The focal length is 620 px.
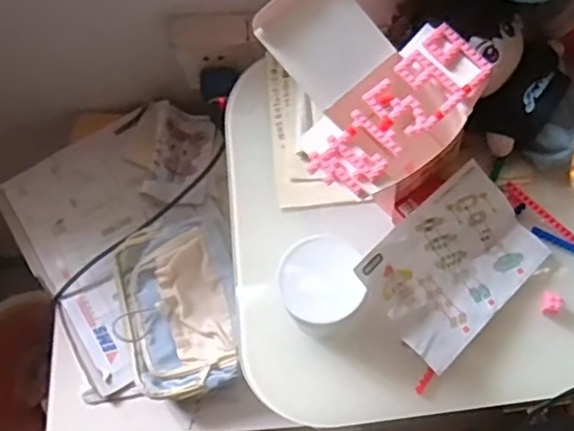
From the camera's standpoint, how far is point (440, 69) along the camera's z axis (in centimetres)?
53.9

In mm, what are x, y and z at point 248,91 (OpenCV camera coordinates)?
(-35, -126, 676)

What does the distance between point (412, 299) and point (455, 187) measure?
0.371 feet

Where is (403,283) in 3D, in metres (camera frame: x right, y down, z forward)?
(0.102, 0.059, 0.527)

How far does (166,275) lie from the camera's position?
755mm

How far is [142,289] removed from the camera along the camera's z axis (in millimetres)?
771

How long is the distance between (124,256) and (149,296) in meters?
0.054

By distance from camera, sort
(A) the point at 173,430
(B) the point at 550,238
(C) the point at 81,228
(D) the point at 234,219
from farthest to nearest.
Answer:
(C) the point at 81,228 > (A) the point at 173,430 > (D) the point at 234,219 > (B) the point at 550,238

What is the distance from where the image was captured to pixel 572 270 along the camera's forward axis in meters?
0.554

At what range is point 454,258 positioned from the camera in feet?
1.810

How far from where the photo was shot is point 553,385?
509mm

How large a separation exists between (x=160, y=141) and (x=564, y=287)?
52.2 centimetres

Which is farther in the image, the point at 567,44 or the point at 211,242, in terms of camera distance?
the point at 211,242

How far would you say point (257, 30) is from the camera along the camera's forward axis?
55.4 cm

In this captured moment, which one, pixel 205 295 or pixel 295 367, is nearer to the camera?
pixel 295 367

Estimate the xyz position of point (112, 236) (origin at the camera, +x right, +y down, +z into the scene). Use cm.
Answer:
(-21.1, 3.0, 83.2)

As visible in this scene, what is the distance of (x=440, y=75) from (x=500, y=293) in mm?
202

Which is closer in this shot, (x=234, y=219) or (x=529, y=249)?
(x=529, y=249)

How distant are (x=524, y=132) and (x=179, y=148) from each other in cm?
45.2

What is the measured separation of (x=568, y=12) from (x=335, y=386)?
1.394 feet

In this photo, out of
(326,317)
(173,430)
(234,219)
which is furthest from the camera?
(173,430)

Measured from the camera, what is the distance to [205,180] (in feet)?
2.729

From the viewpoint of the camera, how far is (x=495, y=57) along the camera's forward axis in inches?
21.67
